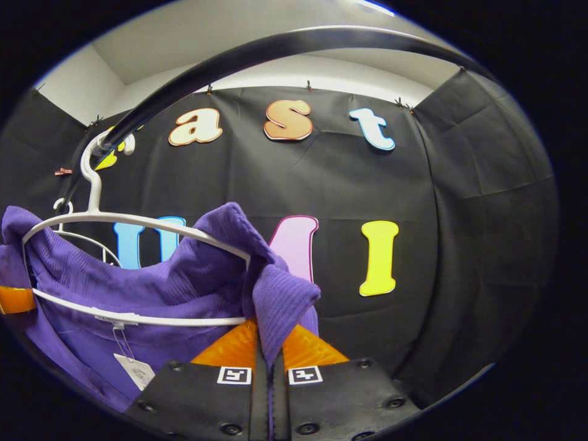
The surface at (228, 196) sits 61.2 cm from the camera.
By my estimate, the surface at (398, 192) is 70.1 cm from the camera.
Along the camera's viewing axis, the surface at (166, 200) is 57.8 cm out.
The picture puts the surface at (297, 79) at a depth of 81.9 cm.
